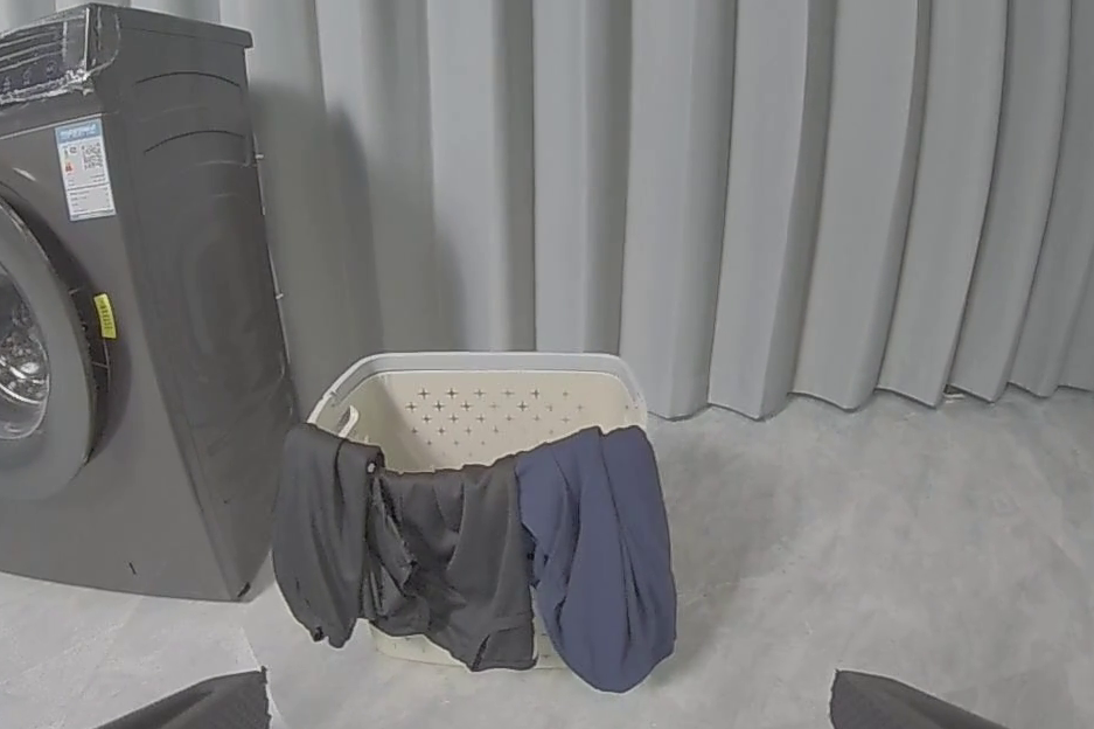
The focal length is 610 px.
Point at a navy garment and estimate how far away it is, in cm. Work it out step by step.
Location: (600, 563)
Edges: (529, 572), (671, 549)
Apparent size = sqrt((671 - 529)^2 + (572 - 549)^2) = 144 px
True size ≈ 15.0 cm
Distance from the camera = focal length * true size / apparent size = 610 * 15.0 / 144 = 63.5 cm
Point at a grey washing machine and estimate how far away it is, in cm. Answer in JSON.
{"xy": [48, 196], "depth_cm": 58.1}
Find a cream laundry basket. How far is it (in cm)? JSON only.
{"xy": [430, 414], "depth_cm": 86.8}
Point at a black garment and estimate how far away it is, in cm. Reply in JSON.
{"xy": [406, 552], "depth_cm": 61.5}
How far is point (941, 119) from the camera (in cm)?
110.9
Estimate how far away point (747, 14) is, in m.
1.038
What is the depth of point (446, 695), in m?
0.718
